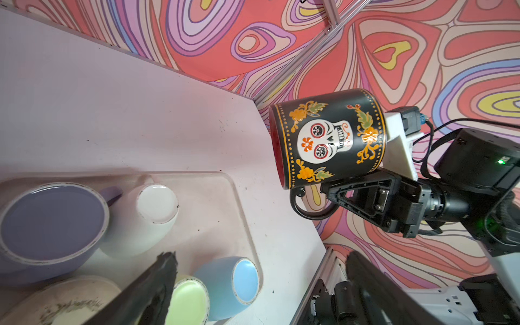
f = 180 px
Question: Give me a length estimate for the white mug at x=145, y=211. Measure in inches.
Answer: 4.6 inches

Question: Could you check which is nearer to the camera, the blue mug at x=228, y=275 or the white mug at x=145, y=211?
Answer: The white mug

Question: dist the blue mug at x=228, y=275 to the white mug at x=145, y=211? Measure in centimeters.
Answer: 14.2 centimeters

